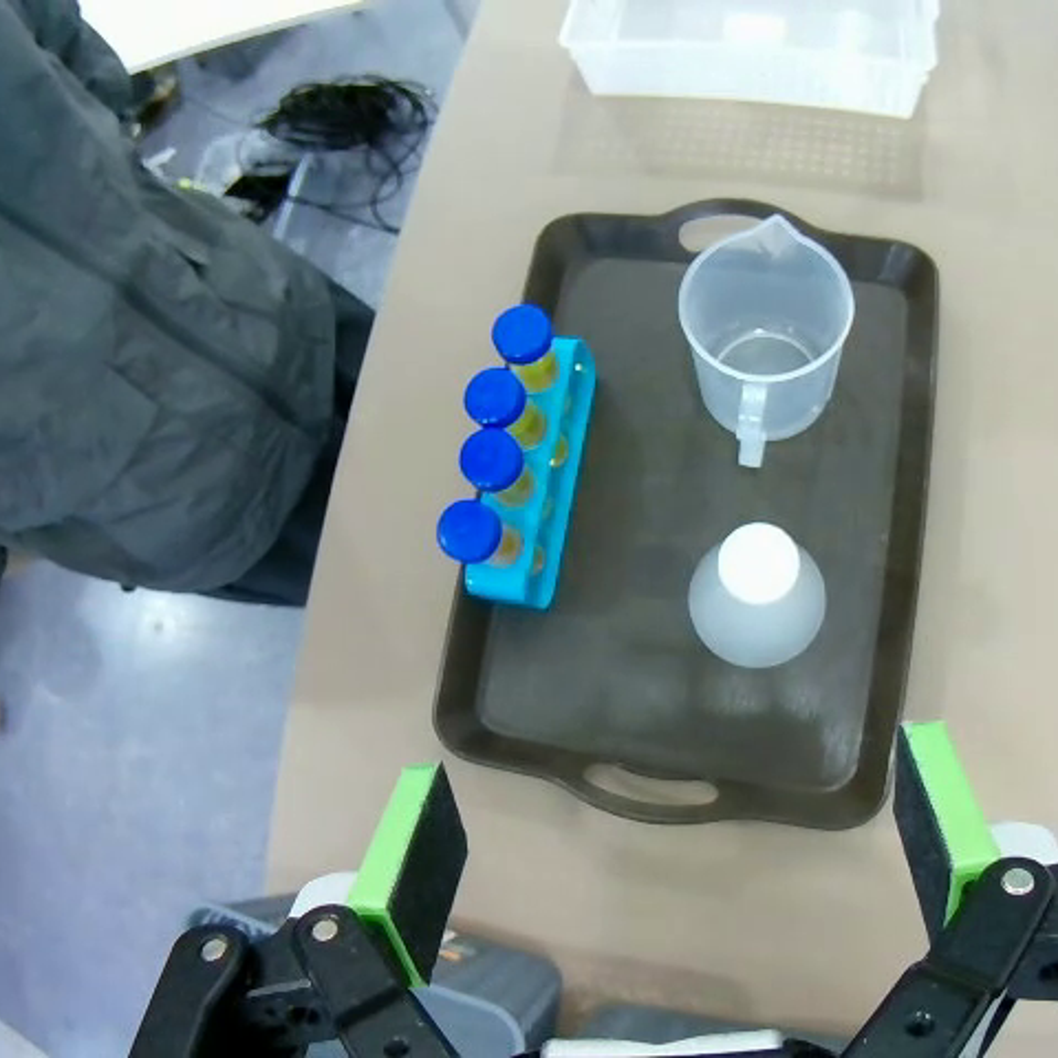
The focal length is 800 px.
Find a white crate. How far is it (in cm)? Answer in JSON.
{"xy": [803, 54], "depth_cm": 50.6}
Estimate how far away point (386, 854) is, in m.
0.12
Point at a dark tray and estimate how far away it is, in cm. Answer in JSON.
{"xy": [578, 688], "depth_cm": 51.1}
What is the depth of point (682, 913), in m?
0.47
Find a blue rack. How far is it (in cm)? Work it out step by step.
Location: (523, 585)
Edge pixels: (502, 603), (576, 340)
Size in the image = sqrt((576 - 502)^2 + (603 - 340)^2) = 273 px
True size: about 17.3 cm
Distance from the camera = focal length * true size / size in the image = 800 * 17.3 / 273 = 50.7 cm
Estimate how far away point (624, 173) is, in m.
0.59
